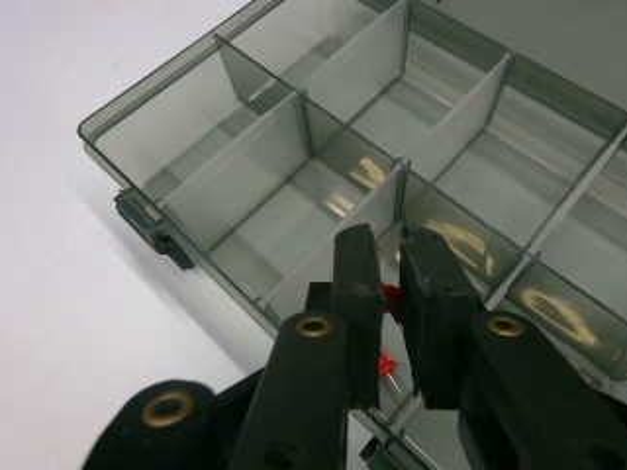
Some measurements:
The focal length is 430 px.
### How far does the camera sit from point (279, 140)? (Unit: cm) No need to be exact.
~16 cm

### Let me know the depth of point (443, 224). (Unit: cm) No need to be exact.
~14 cm

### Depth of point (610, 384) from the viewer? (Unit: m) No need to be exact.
~0.13 m

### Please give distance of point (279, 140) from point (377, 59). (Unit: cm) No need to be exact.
~6 cm

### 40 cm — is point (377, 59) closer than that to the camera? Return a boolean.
True

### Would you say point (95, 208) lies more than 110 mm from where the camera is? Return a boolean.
True

